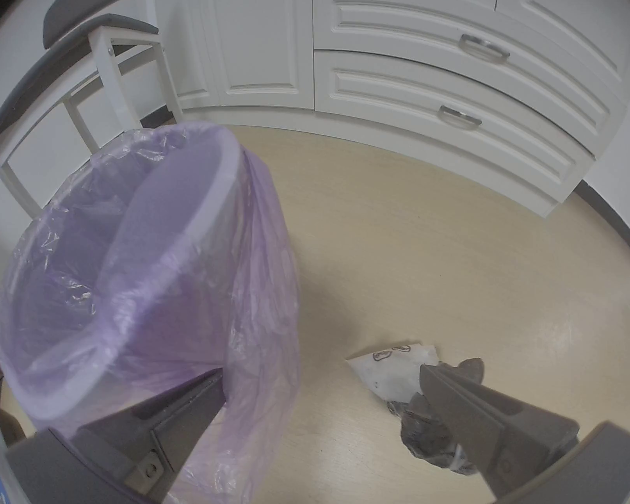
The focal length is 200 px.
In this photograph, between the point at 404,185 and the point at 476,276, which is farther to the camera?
the point at 404,185

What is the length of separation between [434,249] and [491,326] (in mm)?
175

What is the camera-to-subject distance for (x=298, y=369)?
0.241 metres

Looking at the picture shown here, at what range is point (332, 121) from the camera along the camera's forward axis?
1.874 ft

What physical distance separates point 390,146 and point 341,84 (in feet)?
0.735

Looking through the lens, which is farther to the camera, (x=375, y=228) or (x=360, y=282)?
(x=375, y=228)

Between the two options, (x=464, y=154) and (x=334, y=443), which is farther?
(x=464, y=154)

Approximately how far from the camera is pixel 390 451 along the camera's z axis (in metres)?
0.172

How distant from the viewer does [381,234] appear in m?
0.374

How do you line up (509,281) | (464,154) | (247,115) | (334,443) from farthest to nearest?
(247,115)
(464,154)
(509,281)
(334,443)

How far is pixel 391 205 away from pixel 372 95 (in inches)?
12.41

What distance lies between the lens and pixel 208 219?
69mm

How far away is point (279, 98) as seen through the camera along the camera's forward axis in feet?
1.852

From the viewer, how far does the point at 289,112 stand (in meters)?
0.603

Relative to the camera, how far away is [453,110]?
0.378 metres

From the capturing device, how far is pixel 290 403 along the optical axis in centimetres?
21.7

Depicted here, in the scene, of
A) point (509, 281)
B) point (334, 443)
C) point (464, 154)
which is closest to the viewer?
point (334, 443)

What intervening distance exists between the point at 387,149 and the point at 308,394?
64.3cm

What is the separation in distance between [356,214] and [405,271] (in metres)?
0.150

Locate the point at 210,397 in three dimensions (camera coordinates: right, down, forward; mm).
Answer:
(-42, 56, 63)

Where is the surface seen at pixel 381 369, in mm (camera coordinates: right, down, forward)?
(75, 133, 200)

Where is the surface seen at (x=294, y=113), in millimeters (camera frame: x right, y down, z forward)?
(-68, -455, 597)

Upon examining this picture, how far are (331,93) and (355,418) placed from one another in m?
0.717
